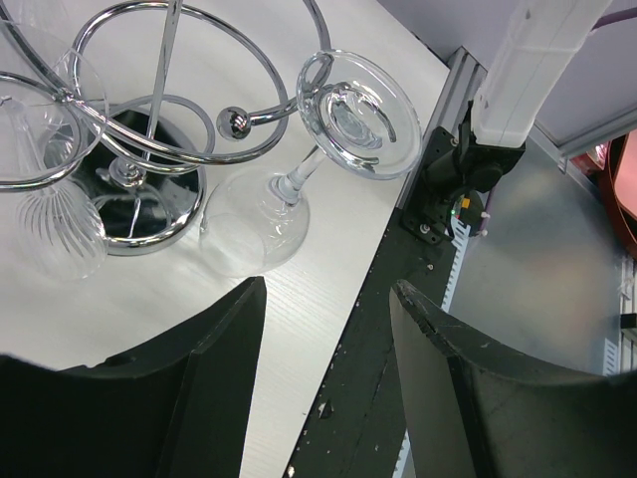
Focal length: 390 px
### closest to cam between point (210, 51) and point (39, 353)? Reply in plain English.
Should be point (39, 353).

### Which is closer to where the photo was taken from, point (584, 407) or point (169, 81)? Reply in plain English.
Pretty sure it's point (584, 407).

### Using depth, how far is point (39, 353) from point (581, 289)? Reply in plain English.
About 776mm apart.

### Tell me the distance between point (31, 275) and point (584, 407). Reply in plain English.
They're about 384mm apart.

### I want to know how far point (581, 289) is from the camera. Reply in plain English.
I'd say 678mm.

